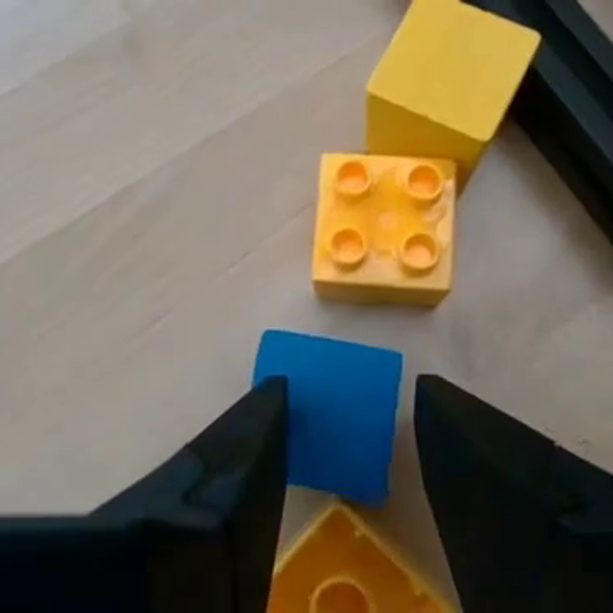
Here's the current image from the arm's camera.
To list the yellow cube at x=448, y=80 after the blue cube at x=331, y=409 when naming things across the image from one edge to the other, which edge, right or left, do you begin at?
Left.
Which side of the yellow cube at x=448, y=80, right or left in the camera view, faces away from the blue cube at x=331, y=409?
Right.
If the photo were flipped upside down, which of the blue cube at x=331, y=409 or the studded orange brick at x=385, y=229 would end up nearer the top edge?
The blue cube.
